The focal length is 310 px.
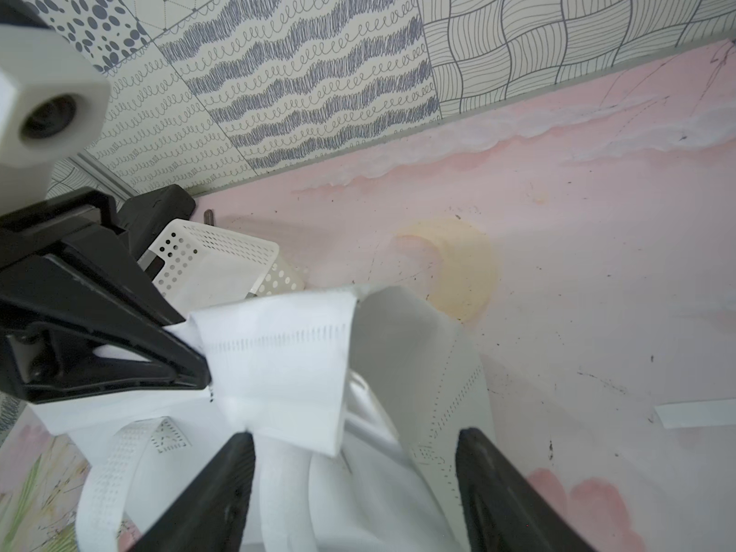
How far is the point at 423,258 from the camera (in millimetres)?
387

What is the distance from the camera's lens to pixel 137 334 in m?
0.120

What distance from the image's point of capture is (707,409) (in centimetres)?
23.1

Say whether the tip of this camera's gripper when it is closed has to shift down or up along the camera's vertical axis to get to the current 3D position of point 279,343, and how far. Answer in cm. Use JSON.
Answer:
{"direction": "up", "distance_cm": 3.0}

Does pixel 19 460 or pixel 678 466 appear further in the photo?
pixel 19 460

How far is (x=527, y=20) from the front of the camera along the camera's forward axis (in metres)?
0.414

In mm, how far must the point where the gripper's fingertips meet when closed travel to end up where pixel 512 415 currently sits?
224

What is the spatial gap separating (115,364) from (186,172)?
711 mm

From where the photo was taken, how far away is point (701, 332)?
0.834ft

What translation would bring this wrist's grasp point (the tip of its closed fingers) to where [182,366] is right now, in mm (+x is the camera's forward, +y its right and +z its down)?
(31, -74, -13)

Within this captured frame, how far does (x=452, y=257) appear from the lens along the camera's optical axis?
1.218 feet

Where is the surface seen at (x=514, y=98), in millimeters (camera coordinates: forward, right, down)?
(484, 225, -256)

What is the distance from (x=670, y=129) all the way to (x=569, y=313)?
236mm

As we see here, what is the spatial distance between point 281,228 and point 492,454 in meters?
0.498

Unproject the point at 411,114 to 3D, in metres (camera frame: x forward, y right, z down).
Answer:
(0.537, 0.073, -0.261)

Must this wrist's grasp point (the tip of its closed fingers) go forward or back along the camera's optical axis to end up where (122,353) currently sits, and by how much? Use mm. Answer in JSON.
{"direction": "forward", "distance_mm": 36}

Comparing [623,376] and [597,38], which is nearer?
[623,376]

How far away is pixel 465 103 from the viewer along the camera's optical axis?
51.2cm

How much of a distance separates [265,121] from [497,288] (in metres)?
0.503

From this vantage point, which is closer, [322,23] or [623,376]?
[623,376]

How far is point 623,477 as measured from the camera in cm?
22.9

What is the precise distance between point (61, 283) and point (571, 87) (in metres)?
0.569

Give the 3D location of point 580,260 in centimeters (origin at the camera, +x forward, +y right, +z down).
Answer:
(31.5, 20.8, -1.5)

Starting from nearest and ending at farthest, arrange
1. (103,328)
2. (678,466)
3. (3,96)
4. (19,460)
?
1. (3,96)
2. (103,328)
3. (678,466)
4. (19,460)

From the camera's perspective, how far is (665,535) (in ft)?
0.689

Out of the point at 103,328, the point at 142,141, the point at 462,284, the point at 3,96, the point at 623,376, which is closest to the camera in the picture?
the point at 3,96

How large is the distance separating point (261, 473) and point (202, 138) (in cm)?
69.4
